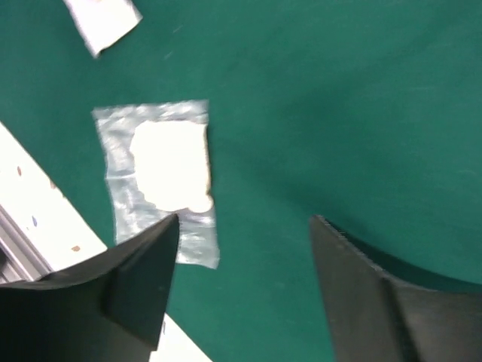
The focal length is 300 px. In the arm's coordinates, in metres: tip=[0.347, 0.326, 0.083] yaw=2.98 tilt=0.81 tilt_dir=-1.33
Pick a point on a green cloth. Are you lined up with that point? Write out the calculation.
Green cloth: pixel (345, 105)
Spot straight below the gripper: (280, 198)
Error right in the image ≈ 0.042 m
Error up in the image ≈ 0.062 m
Image right, in the arm's axes = (cos(yaw), sin(yaw)) = (cos(2.98), sin(2.98)) = (-0.987, 0.161)
Image up, in the arm's axes = (-sin(yaw), cos(yaw)) = (-0.161, -0.987)
Move = error right × image right + error up × image up = 0.042 × (-0.987, 0.161) + 0.062 × (-0.161, -0.987) = (-0.051, -0.054) m
Target = tip + move = (0.347, 0.326) + (-0.051, -0.054) = (0.296, 0.272) m
Distance to move = √((-0.051)² + (-0.054)²) = 0.074 m
Lined up (within 0.02 m)? 0.074 ≥ 0.02, so no
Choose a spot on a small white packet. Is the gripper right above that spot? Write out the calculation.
Small white packet: pixel (102, 20)
Spot straight below the gripper: (280, 198)
Error right in the image ≈ -0.147 m
Error up in the image ≈ 0.136 m
Image right, in the arm's axes = (cos(yaw), sin(yaw)) = (cos(2.98), sin(2.98)) = (-0.987, 0.161)
Image up, in the arm's axes = (-sin(yaw), cos(yaw)) = (-0.161, -0.987)
Move = error right × image right + error up × image up = -0.147 × (-0.987, 0.161) + 0.136 × (-0.161, -0.987) = (0.123, -0.158) m
Target = tip + move = (0.347, 0.326) + (0.123, -0.158) = (0.470, 0.168) m
Distance to move = √(0.123² + (-0.158)²) = 0.200 m
Lined up (within 0.02 m)? 0.200 ≥ 0.02, so no
